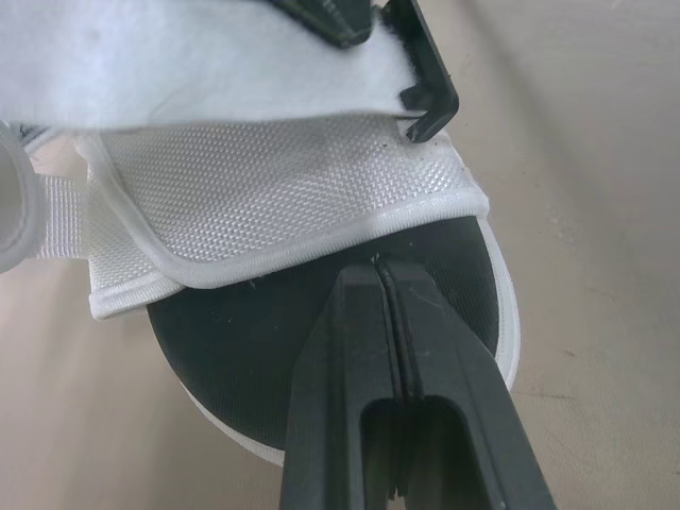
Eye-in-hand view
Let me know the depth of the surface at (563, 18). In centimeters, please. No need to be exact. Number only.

16

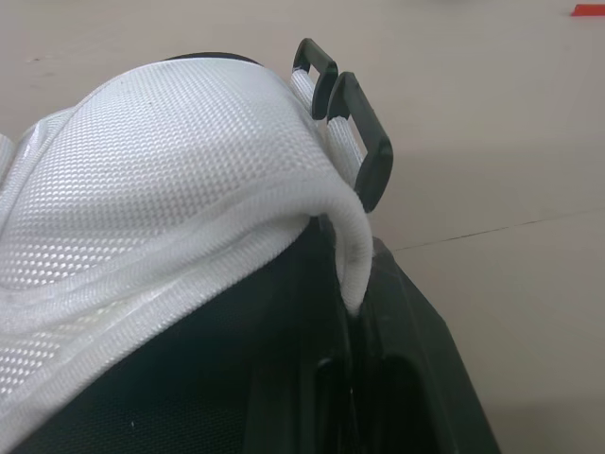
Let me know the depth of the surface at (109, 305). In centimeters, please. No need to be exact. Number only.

7

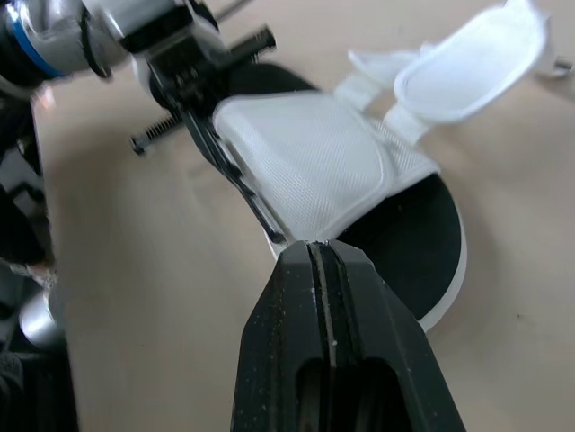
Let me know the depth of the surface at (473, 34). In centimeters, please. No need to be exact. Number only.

19

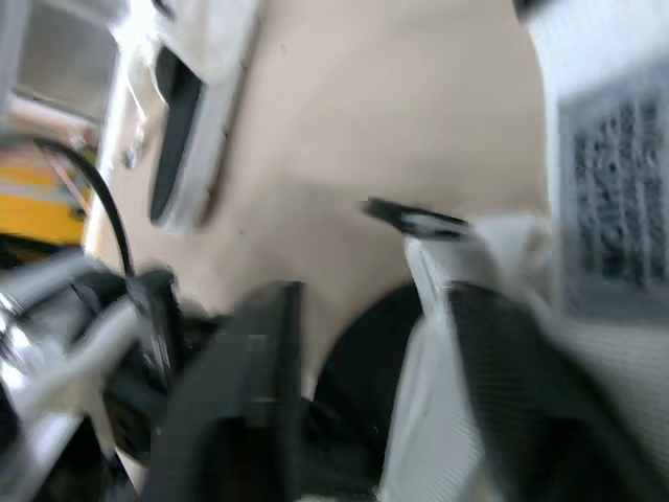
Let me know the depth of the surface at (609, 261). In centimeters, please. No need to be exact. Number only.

7

